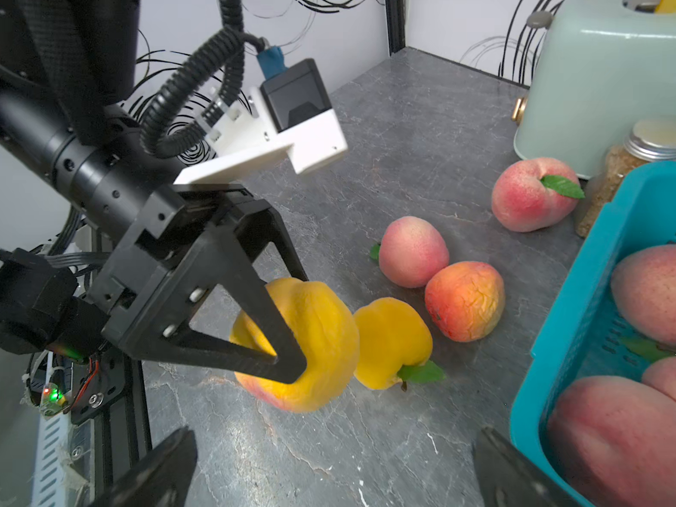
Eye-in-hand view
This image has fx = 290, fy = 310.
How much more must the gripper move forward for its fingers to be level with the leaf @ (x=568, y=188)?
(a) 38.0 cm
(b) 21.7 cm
b

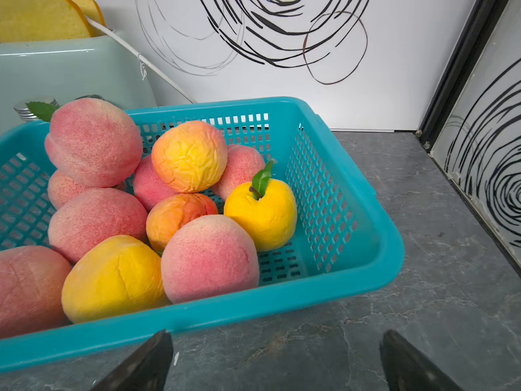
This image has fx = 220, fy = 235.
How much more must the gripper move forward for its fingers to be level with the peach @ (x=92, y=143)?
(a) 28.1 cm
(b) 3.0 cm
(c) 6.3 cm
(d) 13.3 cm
d

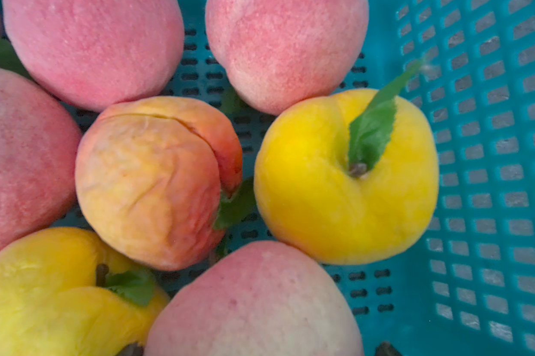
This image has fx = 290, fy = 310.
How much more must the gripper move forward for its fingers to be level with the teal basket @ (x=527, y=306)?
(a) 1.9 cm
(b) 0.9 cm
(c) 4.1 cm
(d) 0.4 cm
a

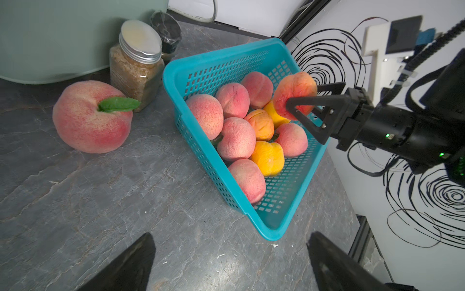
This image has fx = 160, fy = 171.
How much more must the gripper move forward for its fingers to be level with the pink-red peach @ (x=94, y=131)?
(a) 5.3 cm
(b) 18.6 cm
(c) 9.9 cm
c

